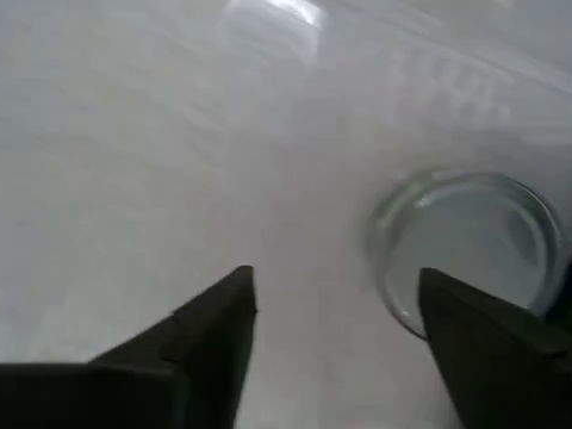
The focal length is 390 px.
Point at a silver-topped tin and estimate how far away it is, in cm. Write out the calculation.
Location: (467, 248)
Edges: (373, 267), (557, 224)
Size in pixels = √((557 - 373)² + (267 - 224)²) = 189 px
Real size ≈ 10.2 cm
Depth = focal length · real size / size in pixels = 390 · 10.2 / 189 = 21.0 cm
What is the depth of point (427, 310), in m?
0.099
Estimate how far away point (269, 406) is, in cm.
23.7
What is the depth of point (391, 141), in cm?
19.9
